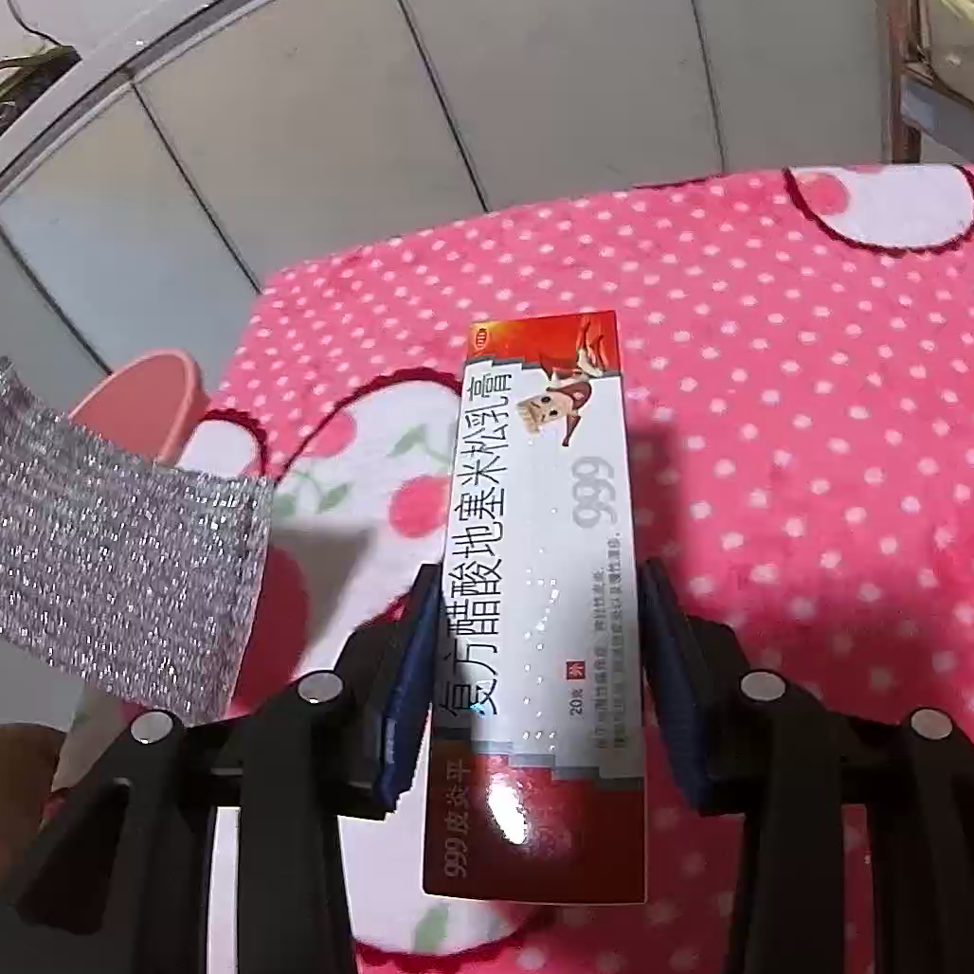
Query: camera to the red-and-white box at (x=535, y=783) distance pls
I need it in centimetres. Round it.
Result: Around 9 cm.
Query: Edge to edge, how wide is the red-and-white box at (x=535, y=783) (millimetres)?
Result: My estimate is 36 mm.
